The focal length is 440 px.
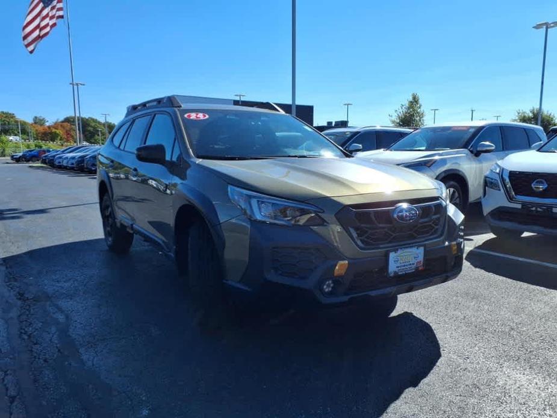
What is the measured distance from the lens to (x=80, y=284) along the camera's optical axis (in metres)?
4.51

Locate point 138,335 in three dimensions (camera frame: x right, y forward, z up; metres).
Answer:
(-1.06, 3.33, -0.96)

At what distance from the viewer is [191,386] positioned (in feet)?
8.60

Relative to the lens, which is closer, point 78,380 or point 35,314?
point 78,380

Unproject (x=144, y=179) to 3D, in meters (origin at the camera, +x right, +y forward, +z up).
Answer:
(-1.31, 4.29, 0.29)

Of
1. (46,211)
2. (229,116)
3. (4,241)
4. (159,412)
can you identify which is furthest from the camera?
(46,211)

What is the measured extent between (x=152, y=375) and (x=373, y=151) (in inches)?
265

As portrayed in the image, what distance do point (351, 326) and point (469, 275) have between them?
6.32 feet

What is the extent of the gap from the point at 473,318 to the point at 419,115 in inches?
1740

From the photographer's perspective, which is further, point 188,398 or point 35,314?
point 35,314

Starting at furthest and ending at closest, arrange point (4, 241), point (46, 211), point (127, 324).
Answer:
point (46, 211) → point (4, 241) → point (127, 324)

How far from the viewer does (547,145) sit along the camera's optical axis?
6492 mm

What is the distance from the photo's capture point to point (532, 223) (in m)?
5.22

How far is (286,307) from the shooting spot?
2.75 metres

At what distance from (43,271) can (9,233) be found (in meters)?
2.73

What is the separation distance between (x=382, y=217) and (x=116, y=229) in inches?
149

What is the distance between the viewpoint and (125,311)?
381 centimetres

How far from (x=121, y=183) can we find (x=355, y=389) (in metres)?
3.58

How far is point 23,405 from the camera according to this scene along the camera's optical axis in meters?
2.46

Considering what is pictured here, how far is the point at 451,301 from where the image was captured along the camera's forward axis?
394cm

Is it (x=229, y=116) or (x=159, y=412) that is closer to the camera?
(x=159, y=412)

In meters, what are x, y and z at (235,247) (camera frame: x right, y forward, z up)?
(-0.28, 2.82, -0.25)

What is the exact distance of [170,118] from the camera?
4039mm
